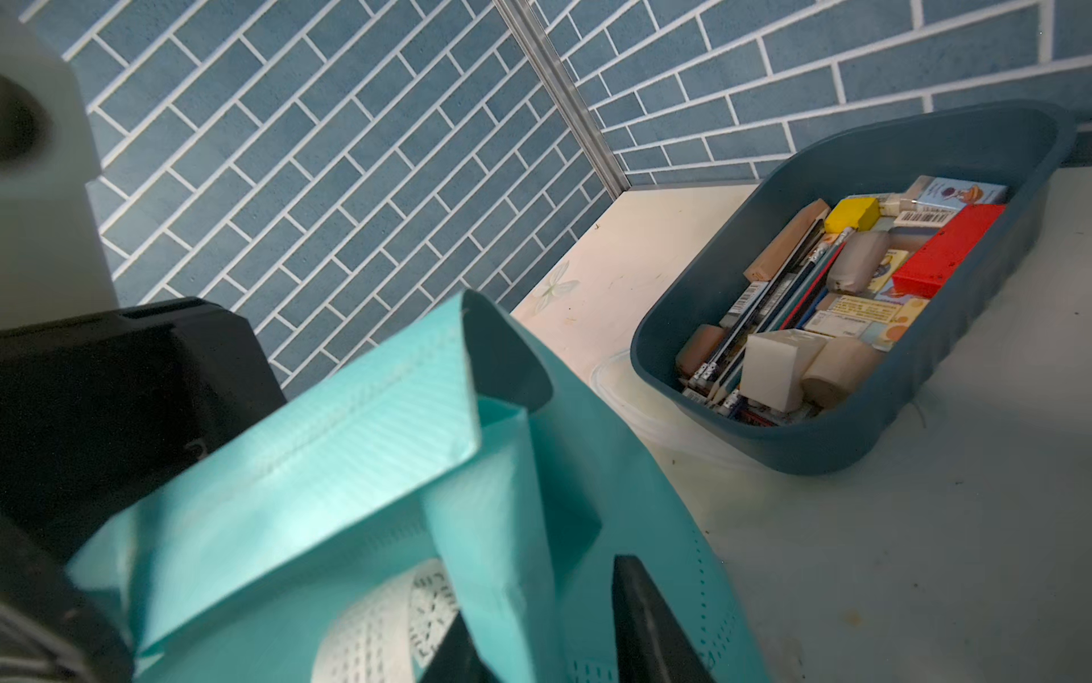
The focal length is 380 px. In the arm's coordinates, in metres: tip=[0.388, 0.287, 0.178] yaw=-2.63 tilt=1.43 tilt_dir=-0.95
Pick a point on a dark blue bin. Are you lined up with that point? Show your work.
Dark blue bin: at (1006, 143)
Going straight down, the gripper lands: below the image
Gap right in the image ~ 0.261 m
Gap up in the image ~ 0.224 m
Image right, in the arm's axes = (cos(yaw), sin(yaw)) = (cos(-2.63), sin(-2.63)) = (-0.872, -0.490)
Image up, in the arm's axes = (-sin(yaw), cos(yaw)) = (0.490, -0.872)
Move = gap right * image right + gap up * image up = 0.261 * (-0.872, -0.490) + 0.224 * (0.490, -0.872) = (-0.118, -0.323) m
New position = tip + move = (0.388, 0.287) + (-0.118, -0.323) = (0.270, -0.036) m
Length of the move = sqrt((-0.118)**2 + (-0.323)**2) = 0.344 m
Lined up (within 0.02 m)? 0.344 >= 0.02, so no
